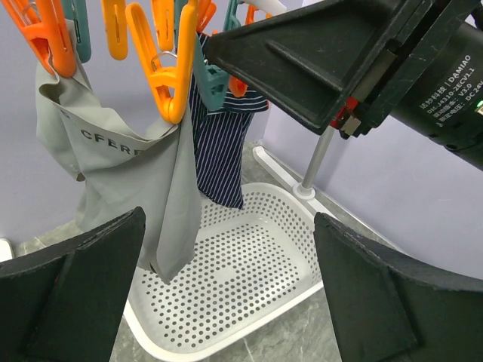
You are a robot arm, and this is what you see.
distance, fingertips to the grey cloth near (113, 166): 87 millimetres
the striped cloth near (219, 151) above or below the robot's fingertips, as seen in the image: above
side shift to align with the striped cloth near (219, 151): 28 millimetres left
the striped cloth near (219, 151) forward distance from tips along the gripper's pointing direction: 223 millimetres
